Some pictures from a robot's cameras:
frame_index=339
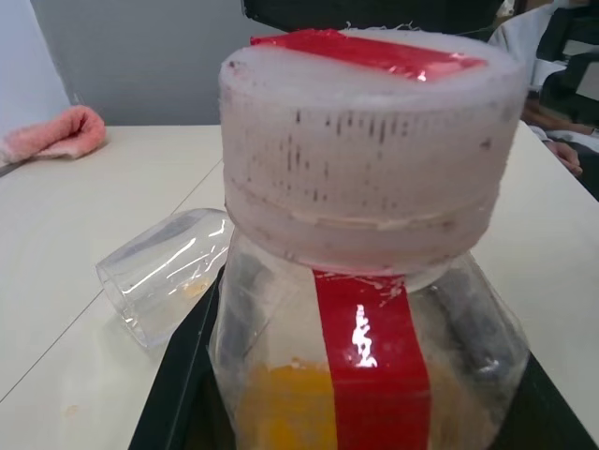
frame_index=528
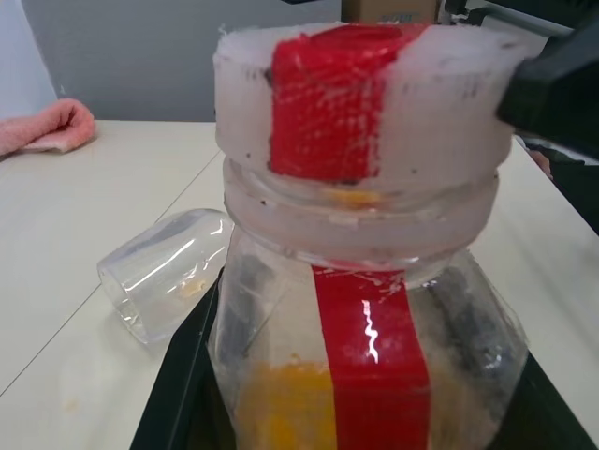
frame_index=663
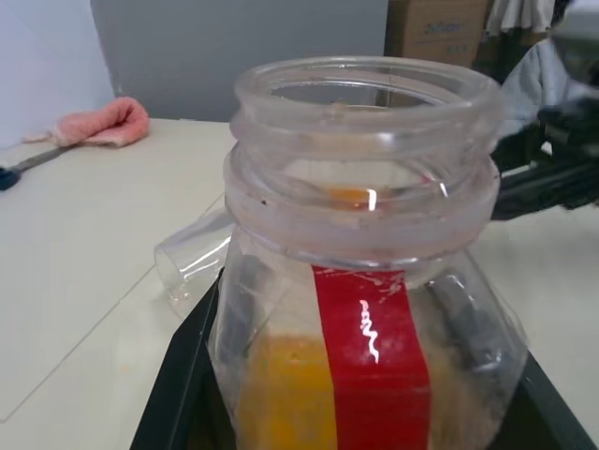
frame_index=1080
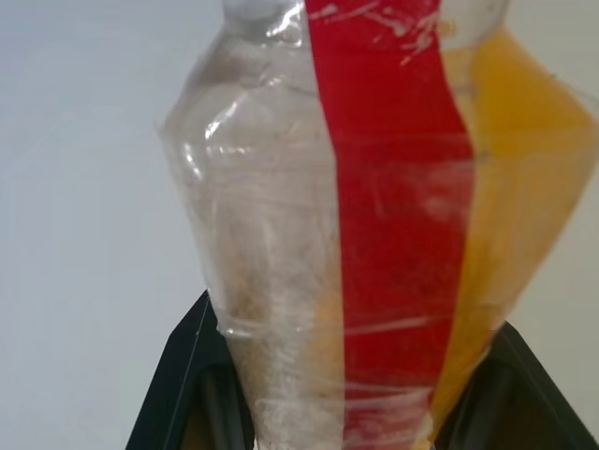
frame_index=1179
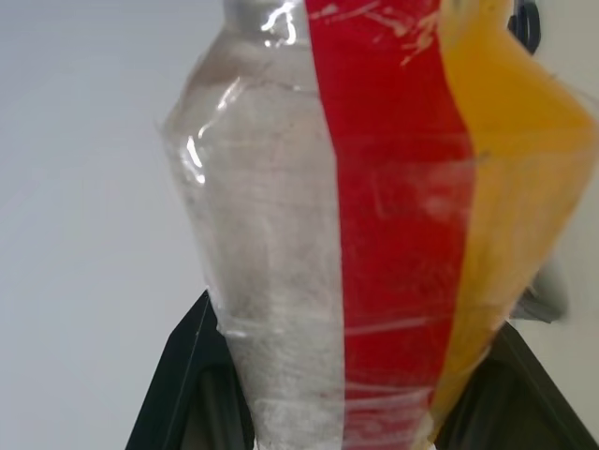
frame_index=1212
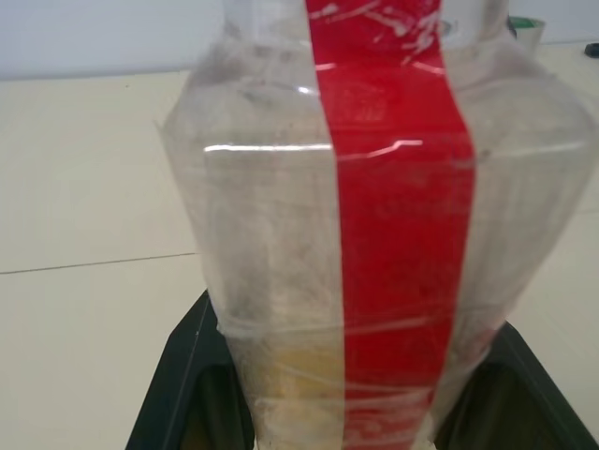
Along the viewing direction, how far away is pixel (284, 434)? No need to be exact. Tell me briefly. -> It's roughly 7 centimetres from the lens.
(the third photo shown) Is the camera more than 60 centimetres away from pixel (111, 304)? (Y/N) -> N
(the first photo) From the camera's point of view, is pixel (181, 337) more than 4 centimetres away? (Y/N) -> Y
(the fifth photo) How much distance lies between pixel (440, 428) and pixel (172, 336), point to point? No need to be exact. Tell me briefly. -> Best guess: 5 centimetres.
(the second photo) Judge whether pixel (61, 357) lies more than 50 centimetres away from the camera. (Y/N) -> N
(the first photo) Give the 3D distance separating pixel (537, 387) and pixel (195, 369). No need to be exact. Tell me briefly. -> Roughly 6 centimetres in a straight line.
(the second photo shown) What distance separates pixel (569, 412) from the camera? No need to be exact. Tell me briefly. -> Looks like 6 centimetres.
